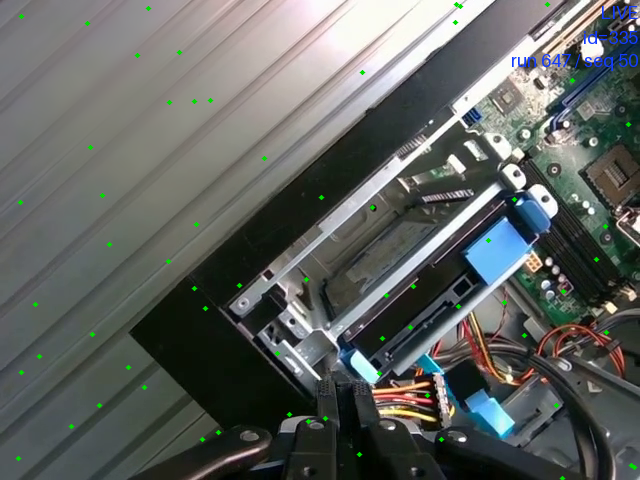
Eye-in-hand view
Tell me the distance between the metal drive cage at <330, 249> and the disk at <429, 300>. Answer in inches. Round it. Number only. 6
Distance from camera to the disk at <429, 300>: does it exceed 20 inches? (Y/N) N
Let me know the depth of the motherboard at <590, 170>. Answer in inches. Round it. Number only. 13
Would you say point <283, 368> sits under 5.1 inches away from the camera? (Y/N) N
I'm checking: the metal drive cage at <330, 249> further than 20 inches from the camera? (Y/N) N
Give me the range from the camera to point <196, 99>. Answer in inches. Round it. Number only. 13
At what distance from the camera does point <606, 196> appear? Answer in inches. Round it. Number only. 13
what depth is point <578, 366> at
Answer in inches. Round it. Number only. 12
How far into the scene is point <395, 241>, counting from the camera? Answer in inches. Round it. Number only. 11
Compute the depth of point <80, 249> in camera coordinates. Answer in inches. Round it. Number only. 13
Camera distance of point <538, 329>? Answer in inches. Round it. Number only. 13
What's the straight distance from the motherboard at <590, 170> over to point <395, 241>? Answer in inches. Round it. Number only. 8
